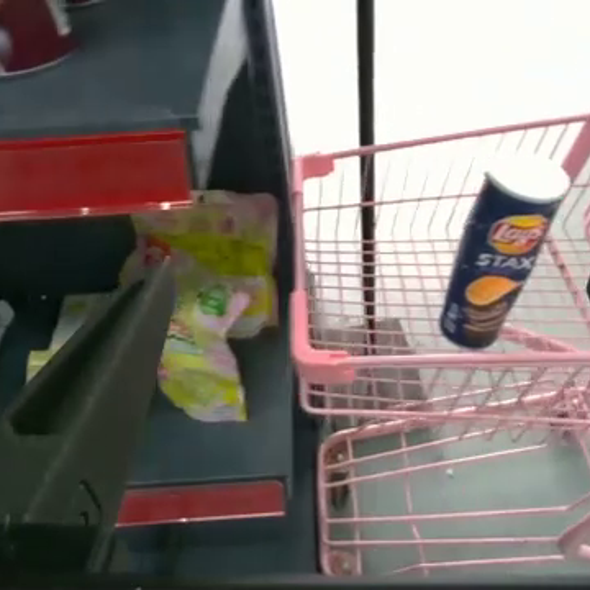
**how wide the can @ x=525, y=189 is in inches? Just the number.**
2.8

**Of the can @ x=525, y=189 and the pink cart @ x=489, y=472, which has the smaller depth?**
can

